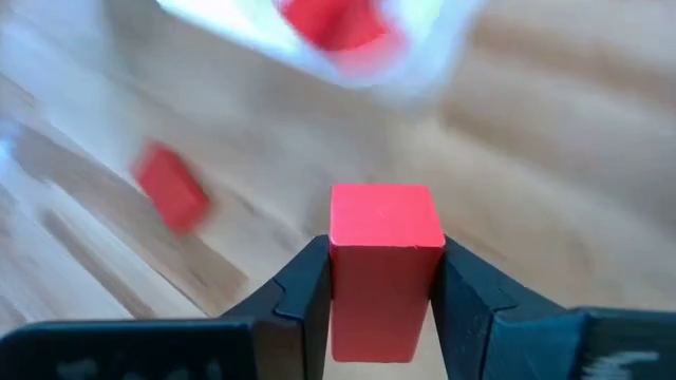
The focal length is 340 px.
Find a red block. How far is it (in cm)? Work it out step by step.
Position in the image: (386, 235)
Endpoints: (332, 273), (434, 273)
Apparent size = 434 − 332 = 102 px
Physical size ≈ 2.7 cm
Depth = focal length × physical size / apparent size = 340 × 2.7 / 102 = 9.0 cm
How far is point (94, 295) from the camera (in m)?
0.287
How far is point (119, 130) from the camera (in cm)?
28.2
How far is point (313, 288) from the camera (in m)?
0.072
